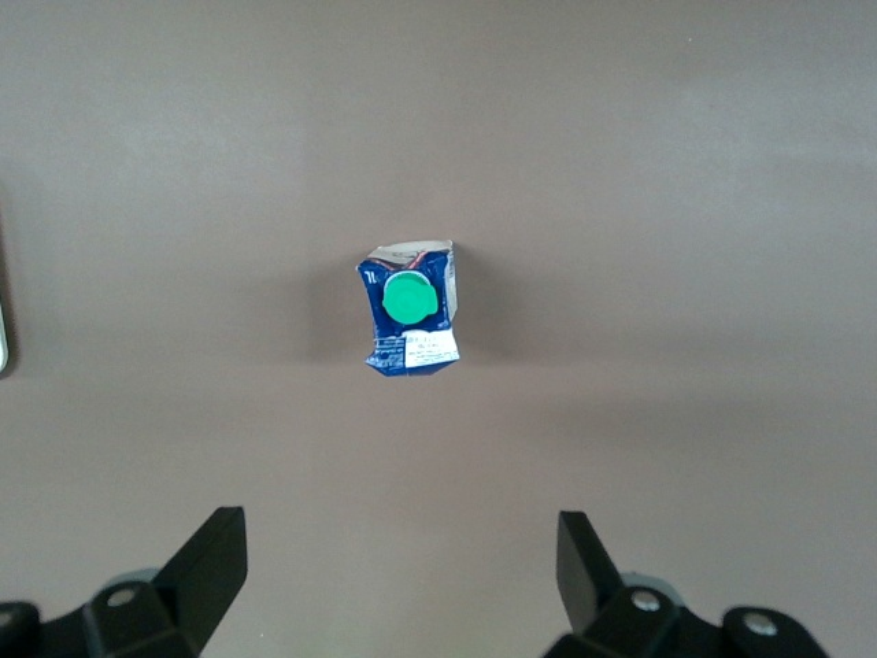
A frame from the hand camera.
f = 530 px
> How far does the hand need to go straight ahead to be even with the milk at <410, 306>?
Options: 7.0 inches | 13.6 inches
7.0 inches
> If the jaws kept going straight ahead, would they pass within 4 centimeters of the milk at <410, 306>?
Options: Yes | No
No
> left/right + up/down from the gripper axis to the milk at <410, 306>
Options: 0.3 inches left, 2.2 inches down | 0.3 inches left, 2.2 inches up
0.3 inches left, 2.2 inches up
